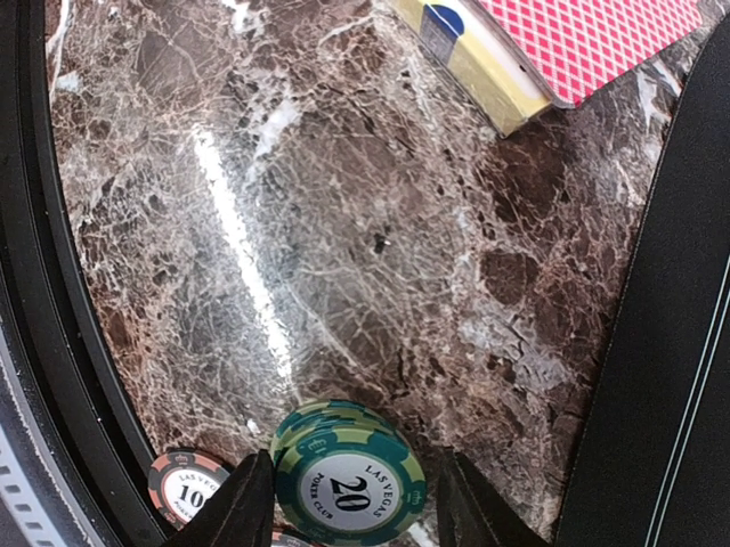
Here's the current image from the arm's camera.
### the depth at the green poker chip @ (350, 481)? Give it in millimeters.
86

